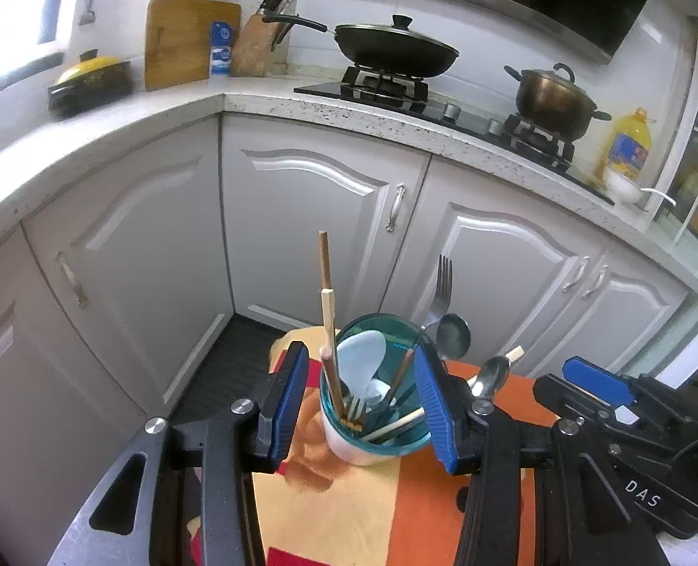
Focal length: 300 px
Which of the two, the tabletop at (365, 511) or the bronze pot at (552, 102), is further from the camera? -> The bronze pot
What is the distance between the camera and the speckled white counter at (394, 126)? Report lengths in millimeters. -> 457 millimeters
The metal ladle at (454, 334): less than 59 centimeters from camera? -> Yes
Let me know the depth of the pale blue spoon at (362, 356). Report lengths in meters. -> 0.270 meters
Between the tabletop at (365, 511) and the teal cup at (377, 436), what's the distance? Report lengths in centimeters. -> 9.7 centimeters
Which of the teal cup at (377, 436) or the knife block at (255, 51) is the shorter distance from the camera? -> The teal cup
